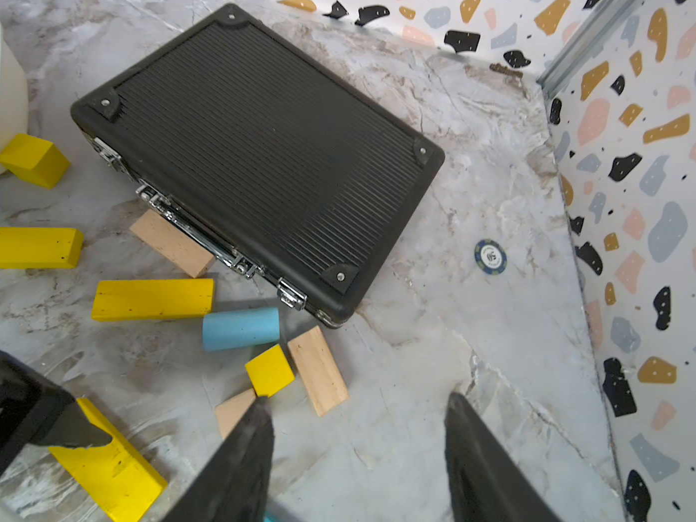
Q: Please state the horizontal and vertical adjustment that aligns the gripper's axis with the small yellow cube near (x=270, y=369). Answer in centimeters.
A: left 7.3cm; down 13.1cm
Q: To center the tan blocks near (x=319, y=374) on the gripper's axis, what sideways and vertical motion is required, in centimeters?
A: left 3.5cm; down 14.0cm
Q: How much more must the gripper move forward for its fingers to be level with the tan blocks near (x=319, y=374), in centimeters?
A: 13.2cm
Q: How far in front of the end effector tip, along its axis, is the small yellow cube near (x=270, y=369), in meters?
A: 0.128m
